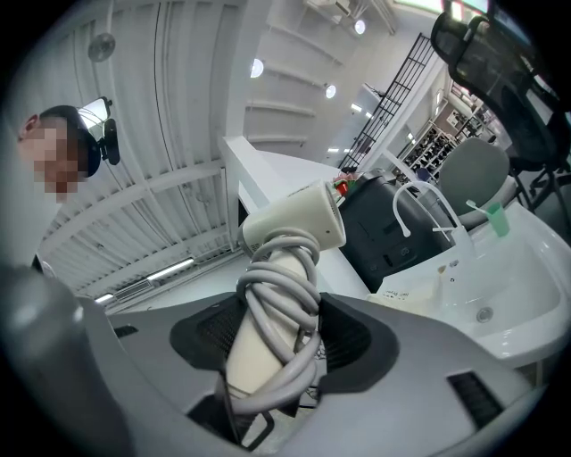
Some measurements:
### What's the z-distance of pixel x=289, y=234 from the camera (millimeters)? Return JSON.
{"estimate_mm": 109}

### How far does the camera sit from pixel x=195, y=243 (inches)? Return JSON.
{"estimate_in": 113.0}

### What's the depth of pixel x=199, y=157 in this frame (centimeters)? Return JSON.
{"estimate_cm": 158.1}

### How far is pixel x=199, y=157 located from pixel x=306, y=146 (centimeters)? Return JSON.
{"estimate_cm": 532.5}

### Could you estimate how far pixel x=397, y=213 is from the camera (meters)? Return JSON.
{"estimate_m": 0.454}

